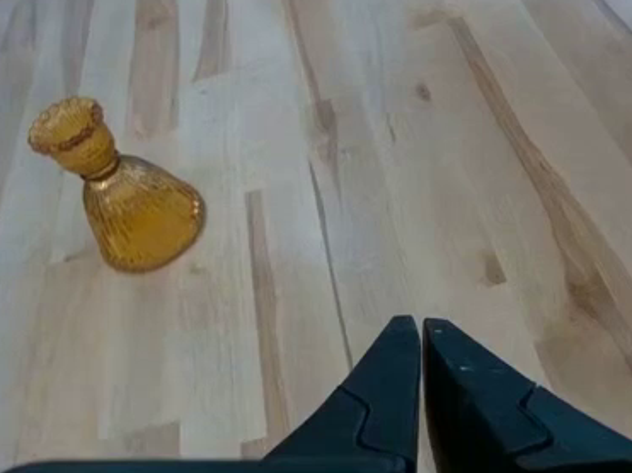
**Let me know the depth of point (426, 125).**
34.8 cm

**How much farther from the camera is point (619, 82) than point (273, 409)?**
5.8 cm

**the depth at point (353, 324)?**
28.1 cm

